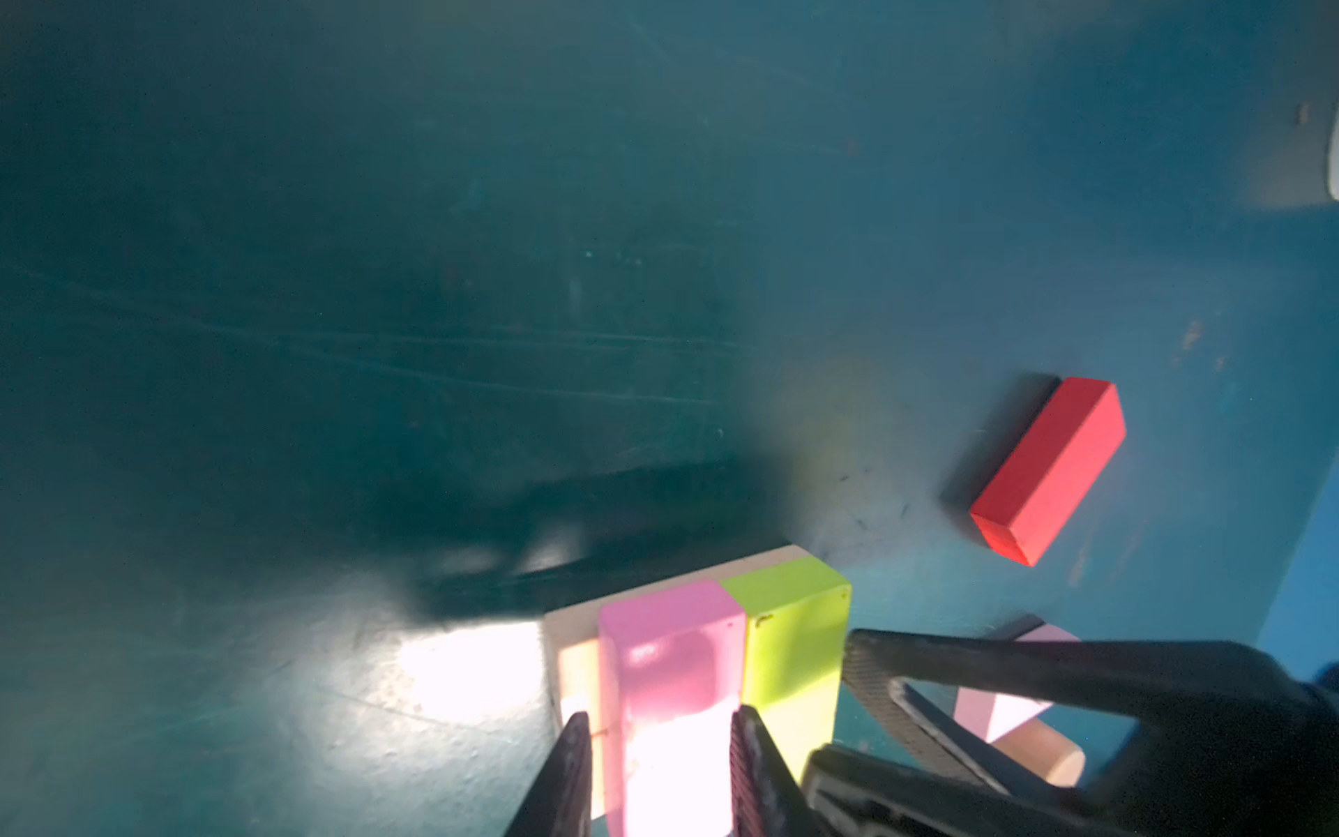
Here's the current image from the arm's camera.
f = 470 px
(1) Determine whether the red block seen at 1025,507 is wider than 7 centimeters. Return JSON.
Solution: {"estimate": false}
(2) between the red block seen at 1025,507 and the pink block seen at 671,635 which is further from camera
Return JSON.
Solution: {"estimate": "red block"}
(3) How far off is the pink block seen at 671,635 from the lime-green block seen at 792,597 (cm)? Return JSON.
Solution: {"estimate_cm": 3.1}
